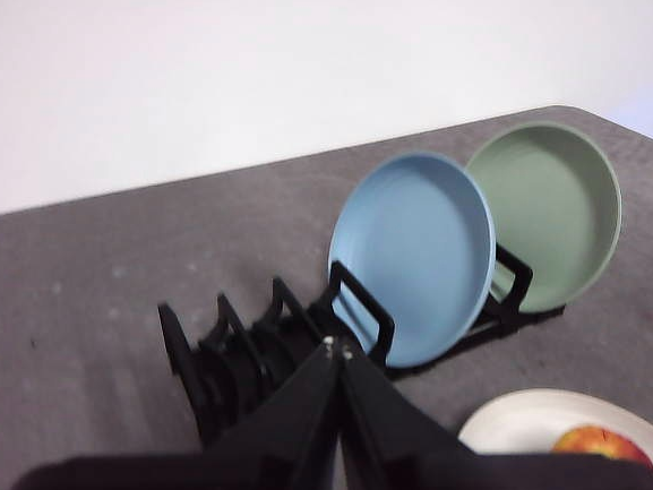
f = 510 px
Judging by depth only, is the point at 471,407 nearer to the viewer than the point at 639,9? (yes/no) Yes.
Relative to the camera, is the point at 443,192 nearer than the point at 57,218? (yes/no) Yes.
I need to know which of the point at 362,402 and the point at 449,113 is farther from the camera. The point at 449,113.
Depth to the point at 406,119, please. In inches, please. About 38.4 in.
